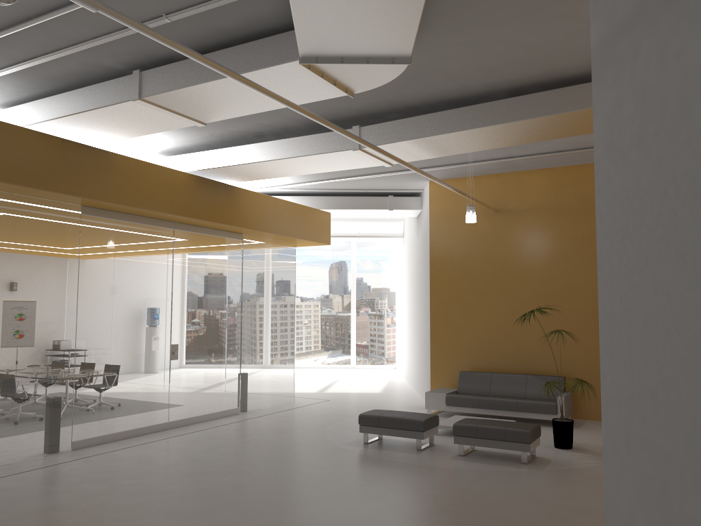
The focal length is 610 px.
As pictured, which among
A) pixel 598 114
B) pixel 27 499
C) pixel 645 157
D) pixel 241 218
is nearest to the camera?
pixel 645 157

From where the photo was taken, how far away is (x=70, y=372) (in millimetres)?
8071

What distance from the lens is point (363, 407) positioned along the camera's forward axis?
11776 millimetres

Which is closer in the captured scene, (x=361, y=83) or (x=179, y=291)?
(x=361, y=83)

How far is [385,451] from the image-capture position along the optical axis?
8100mm

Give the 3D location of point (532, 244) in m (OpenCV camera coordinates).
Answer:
(3.36, -0.35, 11.19)

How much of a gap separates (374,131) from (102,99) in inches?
130

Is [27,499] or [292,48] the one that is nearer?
[292,48]

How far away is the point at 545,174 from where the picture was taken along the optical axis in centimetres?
1117

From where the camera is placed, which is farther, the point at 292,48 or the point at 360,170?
the point at 360,170

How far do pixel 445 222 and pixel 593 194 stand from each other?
2781 mm

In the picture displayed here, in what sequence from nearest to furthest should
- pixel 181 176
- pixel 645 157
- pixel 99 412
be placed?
pixel 645 157 → pixel 99 412 → pixel 181 176

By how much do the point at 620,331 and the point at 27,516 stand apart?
5.23 metres

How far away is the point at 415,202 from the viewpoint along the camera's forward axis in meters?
13.4

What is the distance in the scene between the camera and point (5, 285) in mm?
7350

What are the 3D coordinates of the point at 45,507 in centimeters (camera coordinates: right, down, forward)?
(-287, 230, 572)

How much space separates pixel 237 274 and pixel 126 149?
2.86 meters

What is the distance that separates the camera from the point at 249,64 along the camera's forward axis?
5.76 metres

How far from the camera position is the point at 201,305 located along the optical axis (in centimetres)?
1028

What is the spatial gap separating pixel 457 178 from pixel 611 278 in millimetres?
8366

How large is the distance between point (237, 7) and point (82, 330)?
5.07m

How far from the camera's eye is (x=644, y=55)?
3432 mm

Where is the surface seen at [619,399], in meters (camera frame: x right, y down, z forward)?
(1.65, 0.84, 3.72)
